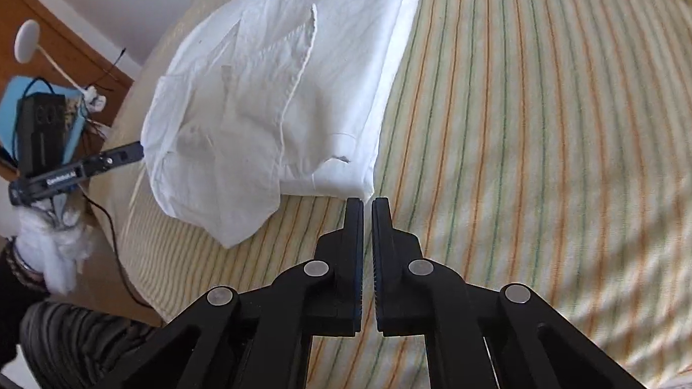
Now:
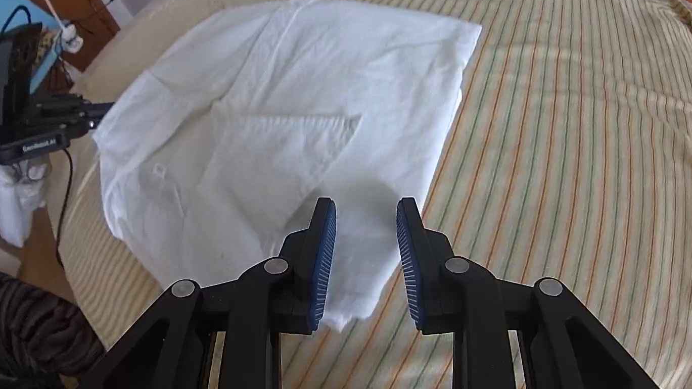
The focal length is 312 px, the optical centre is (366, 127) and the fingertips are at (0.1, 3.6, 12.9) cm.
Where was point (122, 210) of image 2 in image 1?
[169, 188]
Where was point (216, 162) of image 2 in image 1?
[231, 100]
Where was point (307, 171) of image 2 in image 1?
[295, 67]
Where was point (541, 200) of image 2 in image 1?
[521, 46]
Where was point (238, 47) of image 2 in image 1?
[235, 22]
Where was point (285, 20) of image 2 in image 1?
out of view
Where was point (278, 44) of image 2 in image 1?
[266, 4]
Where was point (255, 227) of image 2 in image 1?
[267, 126]
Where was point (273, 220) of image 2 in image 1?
[275, 111]
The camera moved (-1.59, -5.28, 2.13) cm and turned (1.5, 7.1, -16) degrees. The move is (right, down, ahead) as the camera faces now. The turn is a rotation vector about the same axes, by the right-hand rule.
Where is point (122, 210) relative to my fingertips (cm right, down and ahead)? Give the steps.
In image 1: (169, 188)
Lens distortion: too large to triangulate
Depth ≈ 15.4 cm
Right of the camera ≈ -16.2 cm
Down from the camera ≈ 5.5 cm
Offset = (right, down, depth) - fingertips = (-16.2, 5.5, 15.4) - (0.1, 3.6, 12.9) = (-16.3, 1.9, 2.5) cm
Would closing now pinch that exact spot? no
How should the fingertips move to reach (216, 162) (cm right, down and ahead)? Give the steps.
In image 1: (231, 100)
Lens distortion: too large to triangulate
Depth ≈ 15.5 cm
Right of the camera ≈ -8.2 cm
Down from the camera ≈ 1.9 cm
Offset = (right, down, depth) - fingertips = (-8.2, 1.9, 15.5) - (0.1, 3.6, 12.9) = (-8.3, -1.7, 2.6) cm
Would closing now pinch that exact spot? no
